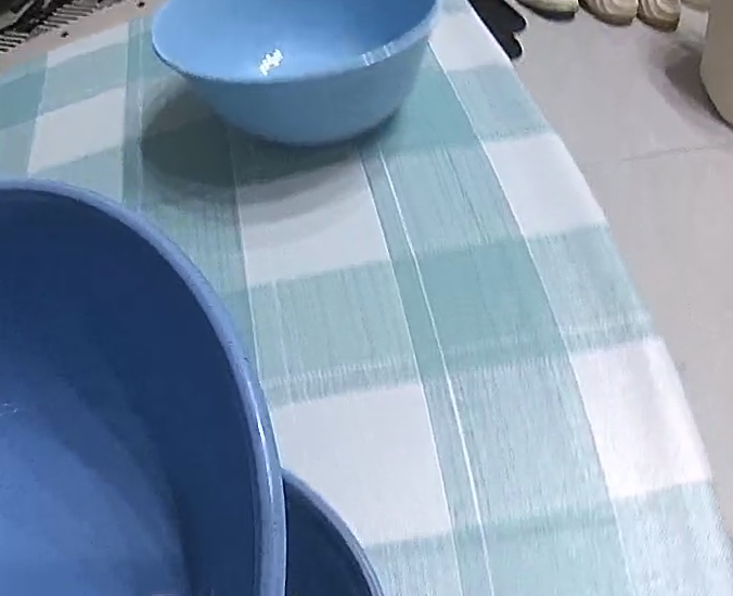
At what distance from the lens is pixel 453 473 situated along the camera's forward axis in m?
0.287

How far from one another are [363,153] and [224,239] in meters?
0.101

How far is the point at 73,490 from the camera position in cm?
17.4

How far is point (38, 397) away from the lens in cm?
17.6

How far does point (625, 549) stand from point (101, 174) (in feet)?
1.263

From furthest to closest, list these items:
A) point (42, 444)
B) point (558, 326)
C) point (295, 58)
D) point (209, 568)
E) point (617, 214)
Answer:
point (617, 214) > point (295, 58) > point (558, 326) > point (42, 444) > point (209, 568)

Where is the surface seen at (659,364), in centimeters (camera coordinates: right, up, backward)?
(14.7, -2.5, -31.0)

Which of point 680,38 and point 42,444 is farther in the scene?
point 680,38

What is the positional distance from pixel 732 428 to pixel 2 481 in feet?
2.692

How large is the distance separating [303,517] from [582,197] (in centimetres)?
27.0

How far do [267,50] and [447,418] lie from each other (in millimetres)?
282

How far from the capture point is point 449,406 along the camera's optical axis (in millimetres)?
305

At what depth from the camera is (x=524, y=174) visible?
0.386 metres

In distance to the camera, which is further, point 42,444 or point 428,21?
point 428,21

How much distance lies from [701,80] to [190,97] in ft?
3.457

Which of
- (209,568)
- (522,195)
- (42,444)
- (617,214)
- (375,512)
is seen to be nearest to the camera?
(209,568)

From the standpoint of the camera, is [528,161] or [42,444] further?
[528,161]

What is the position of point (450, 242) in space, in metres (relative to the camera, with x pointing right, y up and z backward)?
(0.046, 0.031, -0.360)

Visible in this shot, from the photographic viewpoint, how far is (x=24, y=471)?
175 millimetres

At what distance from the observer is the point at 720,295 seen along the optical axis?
0.854 m

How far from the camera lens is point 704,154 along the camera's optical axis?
1008 mm

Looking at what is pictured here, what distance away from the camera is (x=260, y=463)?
108mm

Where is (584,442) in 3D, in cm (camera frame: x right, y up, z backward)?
(10.2, -6.0, -29.1)
